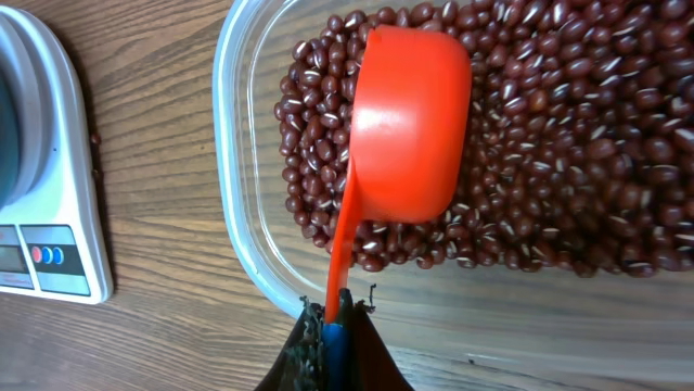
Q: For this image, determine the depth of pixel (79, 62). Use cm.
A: 25.5
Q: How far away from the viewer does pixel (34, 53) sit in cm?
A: 22.9
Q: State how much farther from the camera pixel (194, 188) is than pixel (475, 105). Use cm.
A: 10.7
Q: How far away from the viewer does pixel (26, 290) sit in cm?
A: 28.9
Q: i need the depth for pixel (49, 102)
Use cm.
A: 23.2
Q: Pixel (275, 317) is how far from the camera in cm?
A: 20.6
